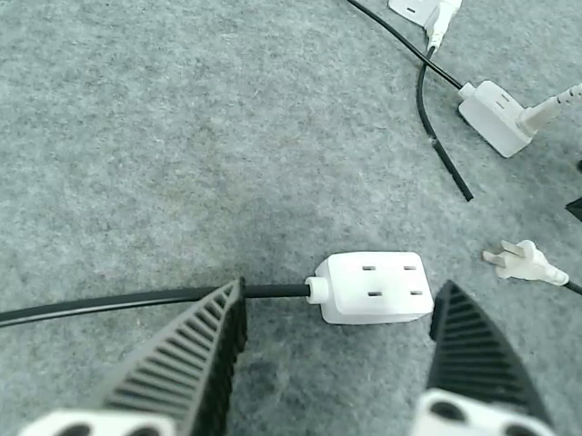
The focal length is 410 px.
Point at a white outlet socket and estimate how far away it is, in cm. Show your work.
Pixel: (373, 289)
Opposite edges: (370, 252), (370, 323)
Apparent span = 323 - 252 = 71 px
True span: about 3.2 cm
Depth = focal length * true span / apparent span = 410 * 3.2 / 71 = 18.5 cm
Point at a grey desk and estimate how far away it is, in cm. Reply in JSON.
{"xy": [137, 136], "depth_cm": 19.9}
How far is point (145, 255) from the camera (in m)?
0.173
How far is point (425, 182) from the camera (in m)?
0.245
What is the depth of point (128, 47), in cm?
22.5
